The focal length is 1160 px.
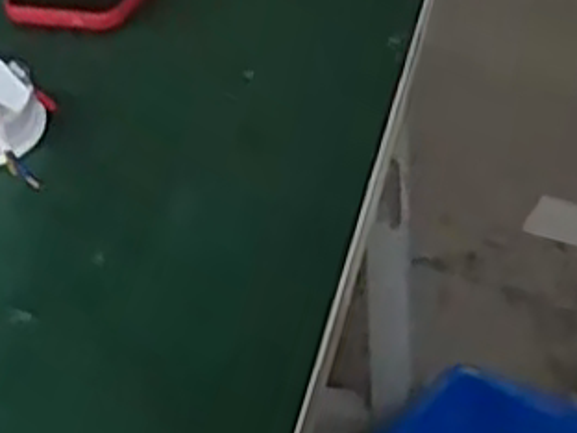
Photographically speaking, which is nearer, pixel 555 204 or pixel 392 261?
pixel 392 261

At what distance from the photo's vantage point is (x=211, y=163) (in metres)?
0.61

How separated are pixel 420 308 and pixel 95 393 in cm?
112.5

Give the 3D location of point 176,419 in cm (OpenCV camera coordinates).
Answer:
(-4.3, 7.7, 44.4)

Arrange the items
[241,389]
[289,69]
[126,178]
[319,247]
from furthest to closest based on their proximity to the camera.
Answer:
[289,69] → [126,178] → [319,247] → [241,389]

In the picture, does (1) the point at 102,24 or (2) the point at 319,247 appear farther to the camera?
(1) the point at 102,24

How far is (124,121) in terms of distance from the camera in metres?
0.64

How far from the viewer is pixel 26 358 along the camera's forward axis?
0.49 metres

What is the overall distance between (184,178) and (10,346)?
0.488 feet

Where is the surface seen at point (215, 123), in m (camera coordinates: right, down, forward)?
(-0.040, -0.052, 0.640)

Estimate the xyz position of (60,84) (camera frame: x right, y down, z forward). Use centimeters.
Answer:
(-13.0, -7.6, 66.2)

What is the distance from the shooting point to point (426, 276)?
154.9 centimetres

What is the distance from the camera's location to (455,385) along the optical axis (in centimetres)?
120.4

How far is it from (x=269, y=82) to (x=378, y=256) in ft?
1.66

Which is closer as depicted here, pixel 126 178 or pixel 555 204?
pixel 126 178

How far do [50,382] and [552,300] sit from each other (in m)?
1.23

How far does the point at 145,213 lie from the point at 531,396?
716mm

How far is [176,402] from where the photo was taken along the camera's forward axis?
1.487 feet

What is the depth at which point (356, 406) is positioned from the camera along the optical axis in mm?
1326

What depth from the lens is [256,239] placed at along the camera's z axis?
0.55 m

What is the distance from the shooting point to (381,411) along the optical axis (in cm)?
132.1

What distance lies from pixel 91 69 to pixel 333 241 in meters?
0.22

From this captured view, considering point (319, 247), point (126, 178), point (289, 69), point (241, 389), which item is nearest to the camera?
point (241, 389)
